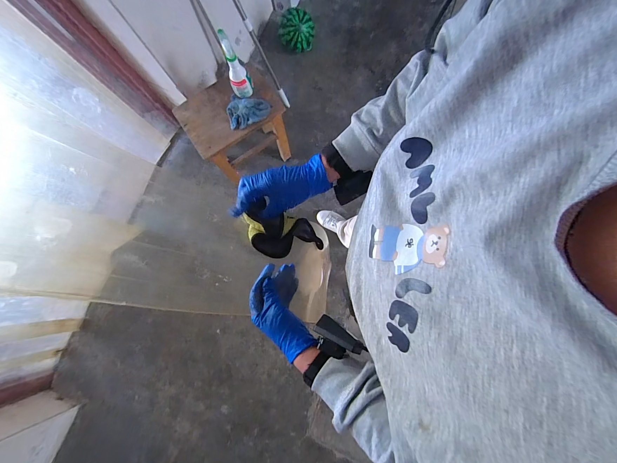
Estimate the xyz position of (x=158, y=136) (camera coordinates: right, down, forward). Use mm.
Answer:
(-764, -484, 1336)

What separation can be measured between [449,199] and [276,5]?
5.935 ft

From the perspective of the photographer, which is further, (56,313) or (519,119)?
(56,313)

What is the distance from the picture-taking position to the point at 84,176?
1.175m

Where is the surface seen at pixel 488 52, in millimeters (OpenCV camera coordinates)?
(114, -113, 167)

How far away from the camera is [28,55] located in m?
0.798

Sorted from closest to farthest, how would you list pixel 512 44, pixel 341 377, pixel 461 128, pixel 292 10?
pixel 512 44
pixel 461 128
pixel 341 377
pixel 292 10

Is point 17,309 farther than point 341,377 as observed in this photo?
Yes

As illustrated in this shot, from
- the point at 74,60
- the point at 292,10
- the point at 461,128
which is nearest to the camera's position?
the point at 461,128

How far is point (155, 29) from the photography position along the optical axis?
94.8 cm

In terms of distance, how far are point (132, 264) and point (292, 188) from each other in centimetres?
120.9

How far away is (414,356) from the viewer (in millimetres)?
205

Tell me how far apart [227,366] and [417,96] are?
1281mm

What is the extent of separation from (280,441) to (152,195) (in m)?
1.258

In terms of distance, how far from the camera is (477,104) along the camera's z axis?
0.184 m

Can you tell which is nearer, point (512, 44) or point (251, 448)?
point (512, 44)

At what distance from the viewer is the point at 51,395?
115.4cm

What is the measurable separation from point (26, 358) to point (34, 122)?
3.081ft

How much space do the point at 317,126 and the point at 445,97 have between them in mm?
1352

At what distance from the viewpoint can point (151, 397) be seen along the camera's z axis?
117.4cm

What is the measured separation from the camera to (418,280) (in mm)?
211

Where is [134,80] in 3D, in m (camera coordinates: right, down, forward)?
(-0.734, -0.638, 1.110)

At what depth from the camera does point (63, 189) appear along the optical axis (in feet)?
3.793
